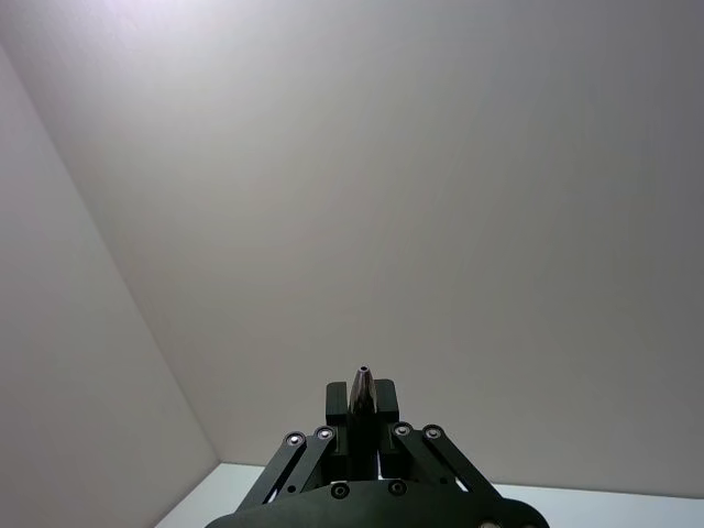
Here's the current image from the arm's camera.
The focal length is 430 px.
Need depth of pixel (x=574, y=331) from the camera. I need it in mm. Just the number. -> 474
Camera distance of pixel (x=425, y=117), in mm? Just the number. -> 467
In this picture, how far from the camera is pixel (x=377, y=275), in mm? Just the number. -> 579
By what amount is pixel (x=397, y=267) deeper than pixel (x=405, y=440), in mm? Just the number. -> 412
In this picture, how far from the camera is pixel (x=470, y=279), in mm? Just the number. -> 515
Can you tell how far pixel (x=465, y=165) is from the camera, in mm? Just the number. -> 467
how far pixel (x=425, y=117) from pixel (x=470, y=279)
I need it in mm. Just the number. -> 194
